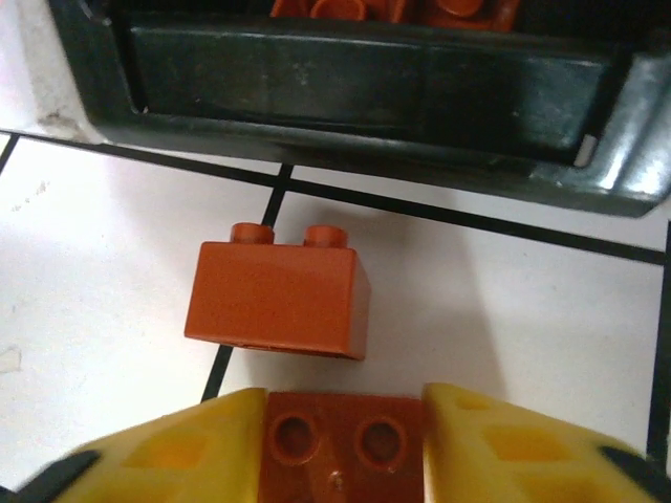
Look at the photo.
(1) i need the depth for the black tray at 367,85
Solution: 8cm
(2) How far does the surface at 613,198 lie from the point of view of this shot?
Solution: 7cm
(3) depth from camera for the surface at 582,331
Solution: 9cm
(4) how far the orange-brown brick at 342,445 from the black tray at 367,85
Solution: 7cm
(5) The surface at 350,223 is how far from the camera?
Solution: 11cm
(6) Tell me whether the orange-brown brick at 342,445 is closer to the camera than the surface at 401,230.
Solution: yep
